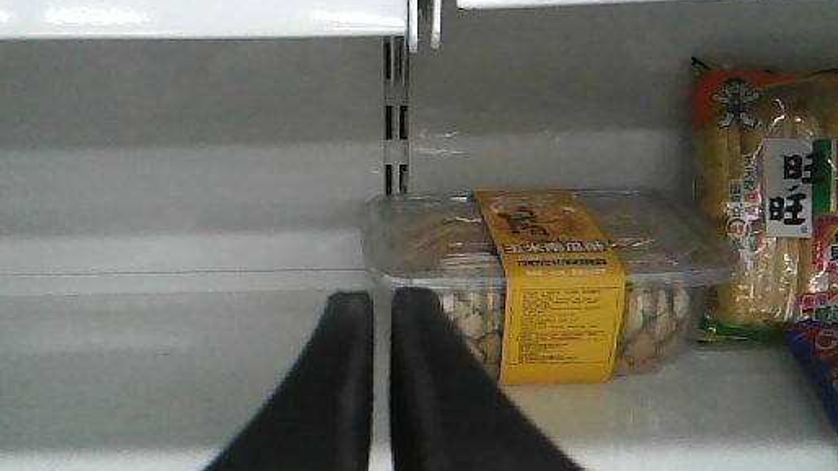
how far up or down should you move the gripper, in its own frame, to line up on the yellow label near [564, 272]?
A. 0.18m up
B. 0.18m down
B. 0.18m down
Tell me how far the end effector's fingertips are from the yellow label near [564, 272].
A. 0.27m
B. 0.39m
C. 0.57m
B. 0.39m
